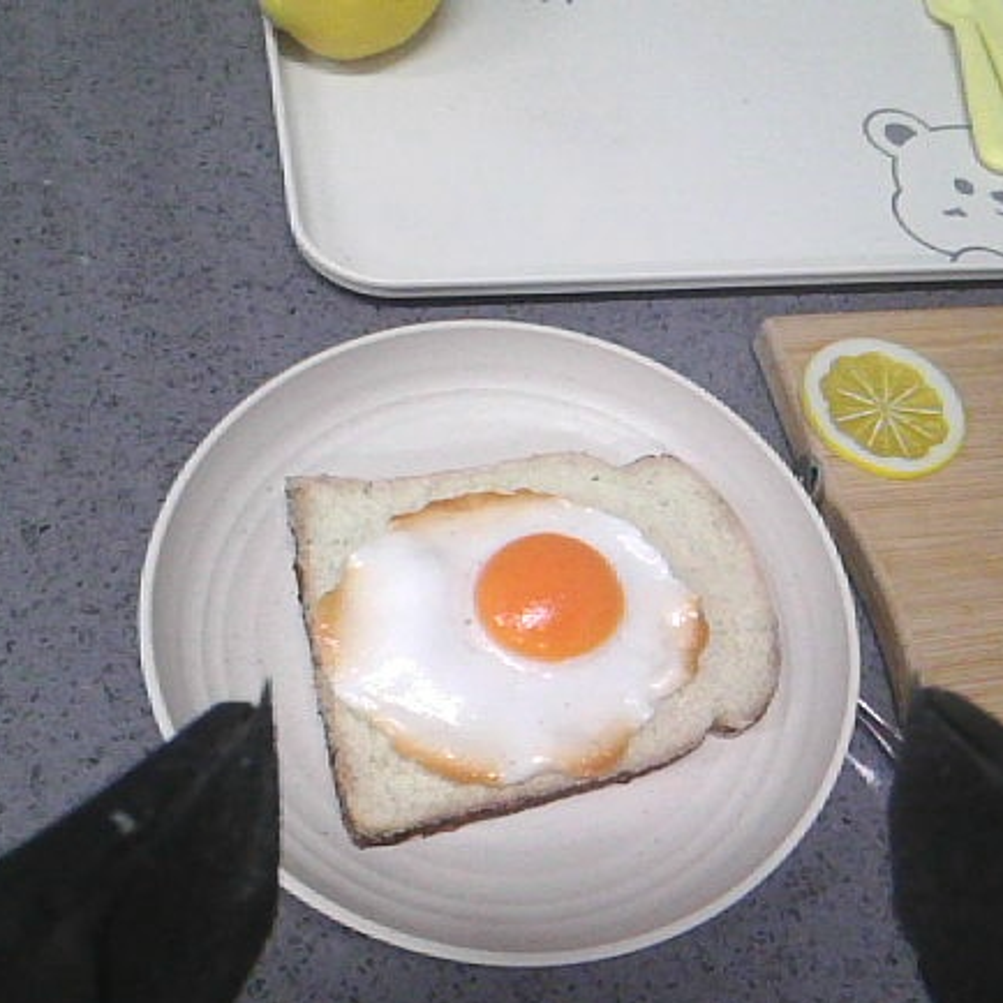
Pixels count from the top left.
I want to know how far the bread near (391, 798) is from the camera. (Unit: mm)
The bread near (391, 798) sits about 284 mm away.
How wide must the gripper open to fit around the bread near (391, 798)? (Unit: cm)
Just about 13.2 cm.
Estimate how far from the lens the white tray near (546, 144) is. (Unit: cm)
46.1 cm from the camera.
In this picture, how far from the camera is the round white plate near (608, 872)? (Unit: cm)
I'd say 29.4 cm.
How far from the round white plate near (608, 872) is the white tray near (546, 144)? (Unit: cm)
The distance is about 29.4 cm.
